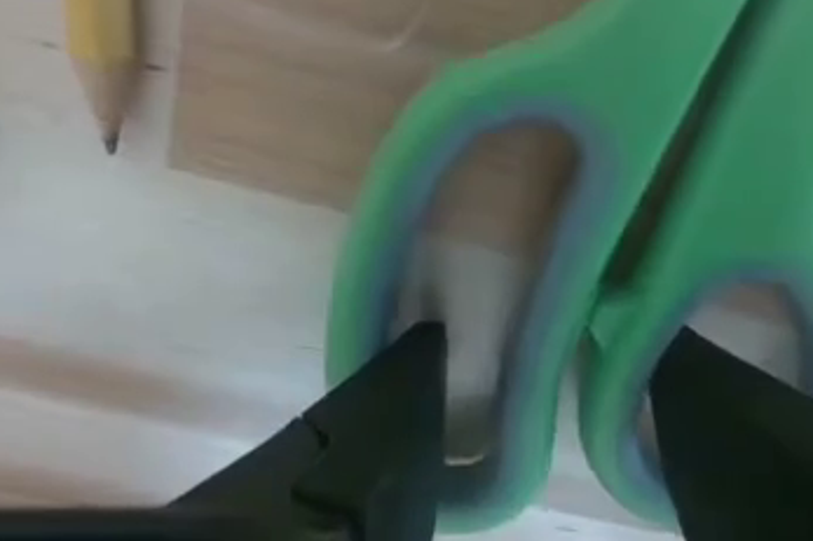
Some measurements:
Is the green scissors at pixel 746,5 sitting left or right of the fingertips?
Right.
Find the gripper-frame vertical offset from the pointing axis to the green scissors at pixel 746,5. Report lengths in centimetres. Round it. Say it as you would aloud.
Up five centimetres.
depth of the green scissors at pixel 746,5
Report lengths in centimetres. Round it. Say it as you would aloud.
Seven centimetres.
